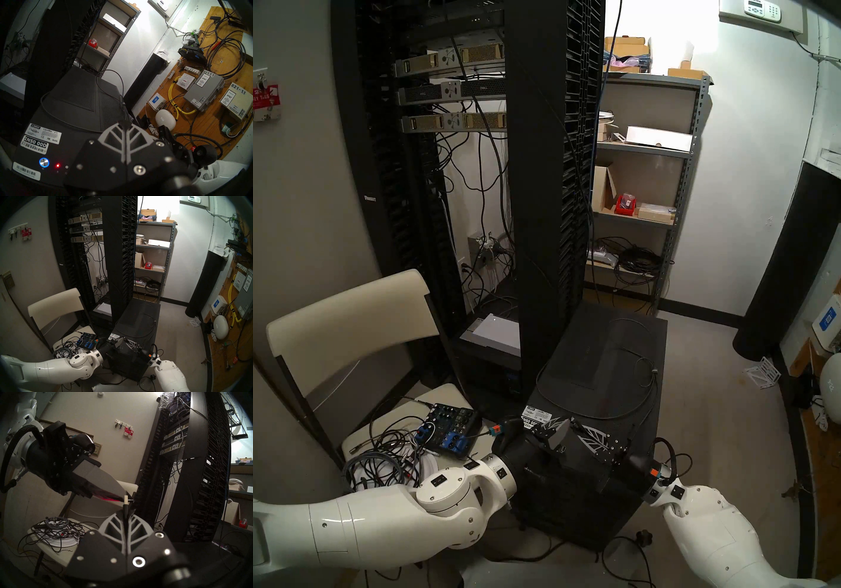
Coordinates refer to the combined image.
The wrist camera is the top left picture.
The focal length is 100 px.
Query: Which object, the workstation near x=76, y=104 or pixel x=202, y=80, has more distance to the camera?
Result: pixel x=202, y=80
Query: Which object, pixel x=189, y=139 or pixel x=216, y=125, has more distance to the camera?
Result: pixel x=189, y=139
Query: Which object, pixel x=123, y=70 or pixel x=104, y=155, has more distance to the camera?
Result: pixel x=123, y=70
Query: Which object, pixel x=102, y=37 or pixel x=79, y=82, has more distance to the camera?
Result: pixel x=102, y=37
